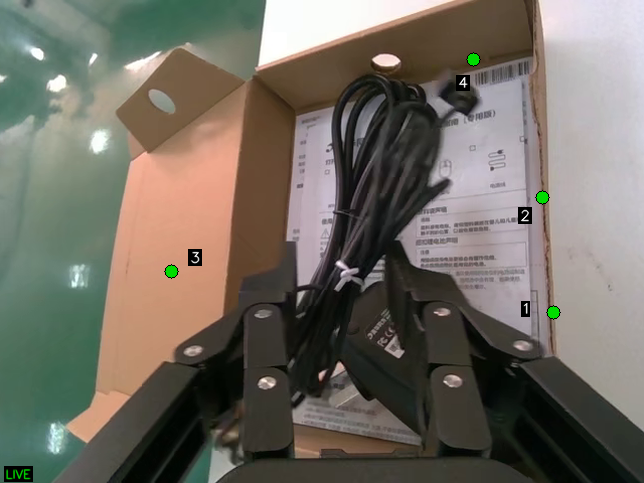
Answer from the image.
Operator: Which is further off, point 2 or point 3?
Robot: Point 3.
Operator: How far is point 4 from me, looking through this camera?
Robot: 0.272 metres.
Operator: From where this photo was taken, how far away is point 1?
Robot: 0.223 metres.
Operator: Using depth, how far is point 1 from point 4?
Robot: 0.158 metres.
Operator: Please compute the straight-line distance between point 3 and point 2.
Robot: 0.259 metres.
